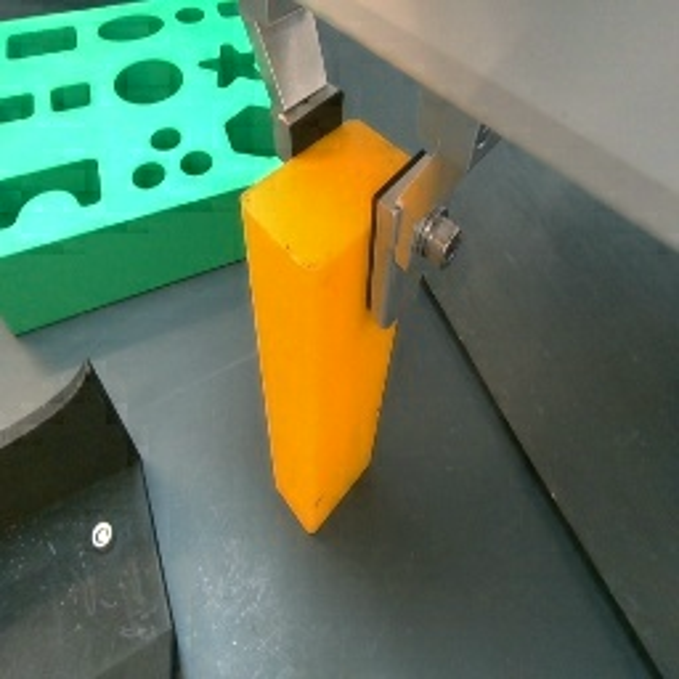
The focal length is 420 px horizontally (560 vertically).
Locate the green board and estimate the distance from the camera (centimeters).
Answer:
(118, 266), 26.9 centimeters

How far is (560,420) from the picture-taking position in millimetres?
235

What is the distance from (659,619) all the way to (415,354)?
162 mm

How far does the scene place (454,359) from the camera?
28.2 centimetres

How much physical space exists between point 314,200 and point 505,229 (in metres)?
0.19

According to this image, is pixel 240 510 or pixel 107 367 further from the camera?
pixel 107 367

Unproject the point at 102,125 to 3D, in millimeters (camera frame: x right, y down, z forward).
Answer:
(-164, -115, 293)

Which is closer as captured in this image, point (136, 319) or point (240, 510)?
point (240, 510)

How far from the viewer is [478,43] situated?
0.07 metres

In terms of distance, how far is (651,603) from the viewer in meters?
0.20

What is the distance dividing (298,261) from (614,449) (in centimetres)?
19.7

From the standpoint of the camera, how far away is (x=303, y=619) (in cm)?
20.5

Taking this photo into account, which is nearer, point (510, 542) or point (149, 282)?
point (510, 542)

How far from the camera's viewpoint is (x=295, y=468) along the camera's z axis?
196 millimetres

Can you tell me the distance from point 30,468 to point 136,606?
0.07m

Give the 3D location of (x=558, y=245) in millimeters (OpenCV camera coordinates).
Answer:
(135, -42, 246)

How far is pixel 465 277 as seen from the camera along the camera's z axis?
28.3 cm

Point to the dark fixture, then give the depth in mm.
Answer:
(70, 531), 210 mm

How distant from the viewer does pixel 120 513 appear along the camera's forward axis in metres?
0.22
